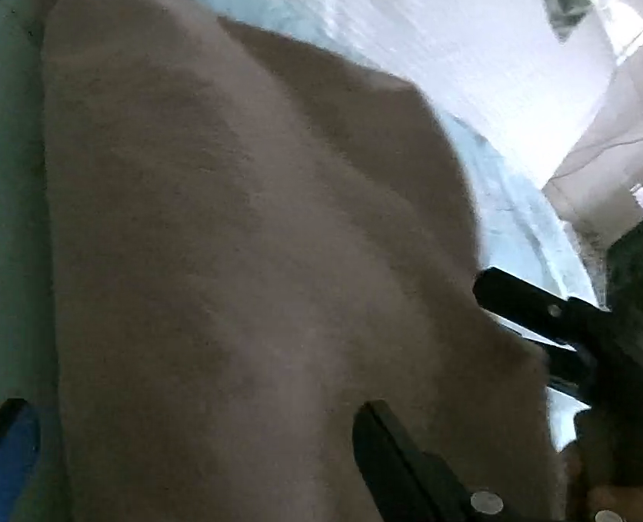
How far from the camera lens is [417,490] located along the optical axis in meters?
0.080

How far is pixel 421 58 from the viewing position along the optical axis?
1.440ft

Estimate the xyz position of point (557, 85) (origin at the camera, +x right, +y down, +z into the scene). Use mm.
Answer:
(335, -232, 561)

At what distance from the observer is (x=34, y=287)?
13.2cm

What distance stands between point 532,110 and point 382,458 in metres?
0.614

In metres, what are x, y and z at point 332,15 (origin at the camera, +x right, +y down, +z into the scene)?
(0.020, -0.206, 0.366)

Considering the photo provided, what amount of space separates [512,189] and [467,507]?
0.569 m

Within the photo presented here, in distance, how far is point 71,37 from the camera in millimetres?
173

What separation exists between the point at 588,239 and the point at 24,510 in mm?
1811

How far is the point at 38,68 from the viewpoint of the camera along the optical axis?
0.168m

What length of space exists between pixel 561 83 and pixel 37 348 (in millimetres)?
668

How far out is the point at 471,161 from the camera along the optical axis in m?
0.503

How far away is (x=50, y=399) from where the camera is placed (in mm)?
120

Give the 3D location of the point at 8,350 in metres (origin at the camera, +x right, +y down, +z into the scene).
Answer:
(-0.091, 0.027, 0.116)

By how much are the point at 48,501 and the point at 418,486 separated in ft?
0.337

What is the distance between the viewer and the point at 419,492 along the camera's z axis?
79mm

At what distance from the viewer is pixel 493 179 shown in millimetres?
534
